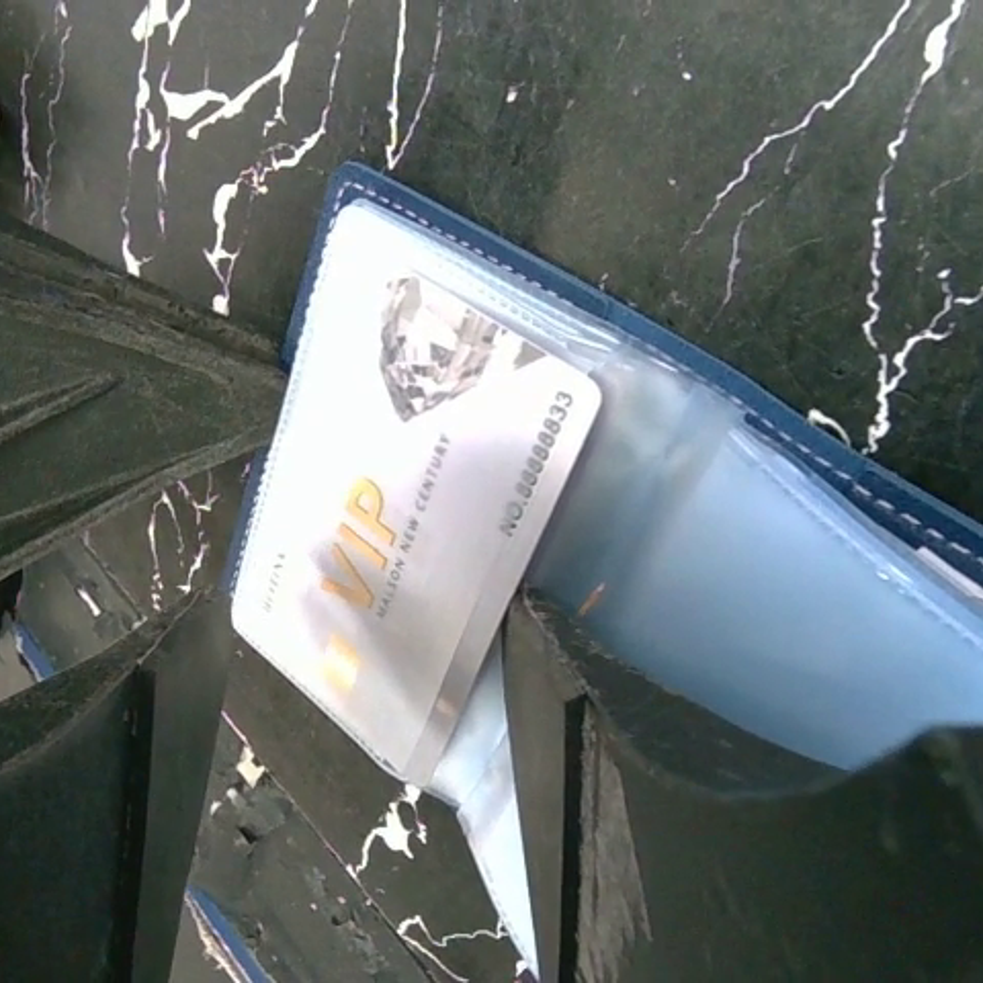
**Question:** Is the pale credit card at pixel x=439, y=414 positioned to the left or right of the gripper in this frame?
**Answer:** Right.

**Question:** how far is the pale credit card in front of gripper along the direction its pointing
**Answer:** About 0.019 m.

